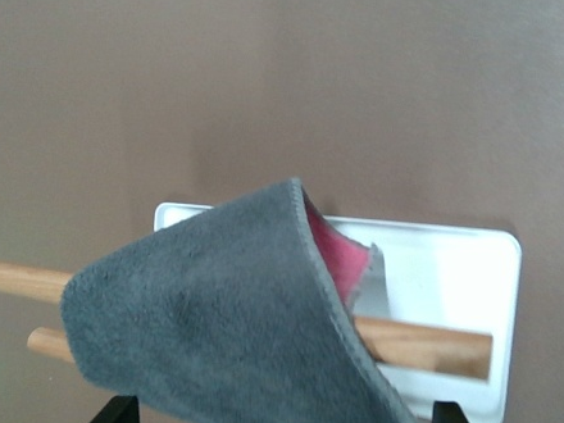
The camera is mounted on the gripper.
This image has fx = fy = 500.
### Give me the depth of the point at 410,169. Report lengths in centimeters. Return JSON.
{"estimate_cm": 27.9}

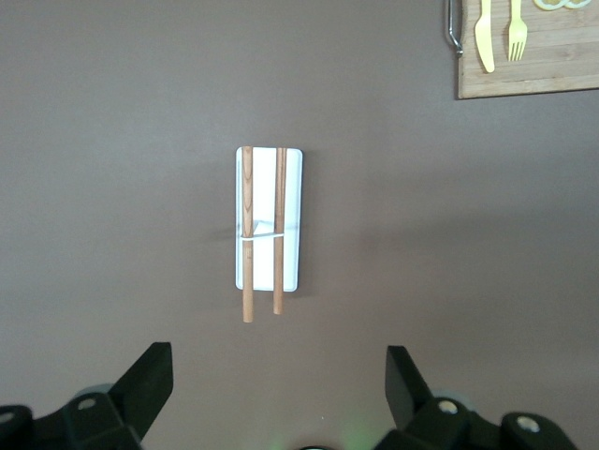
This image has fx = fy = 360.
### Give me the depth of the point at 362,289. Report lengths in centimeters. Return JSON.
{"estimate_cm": 63.4}

